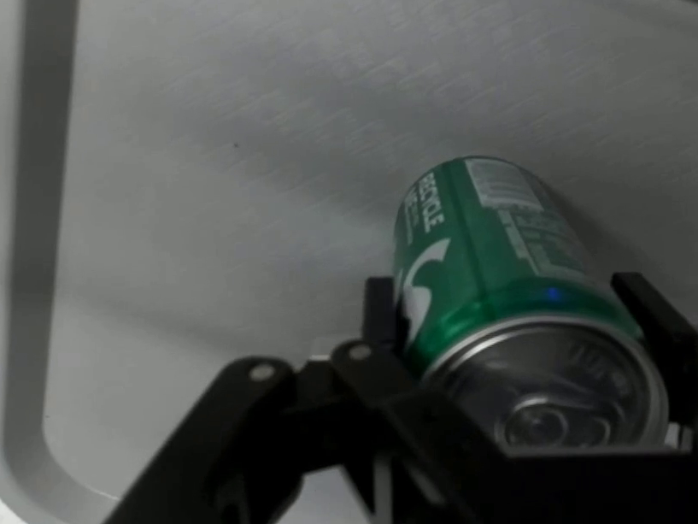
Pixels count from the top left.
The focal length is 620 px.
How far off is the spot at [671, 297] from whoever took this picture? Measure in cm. 22.8 cm
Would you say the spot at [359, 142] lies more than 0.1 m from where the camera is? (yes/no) yes
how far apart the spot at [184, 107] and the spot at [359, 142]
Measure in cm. 5.9 cm
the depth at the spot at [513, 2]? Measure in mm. 187 mm
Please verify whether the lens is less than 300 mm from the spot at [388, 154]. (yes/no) yes
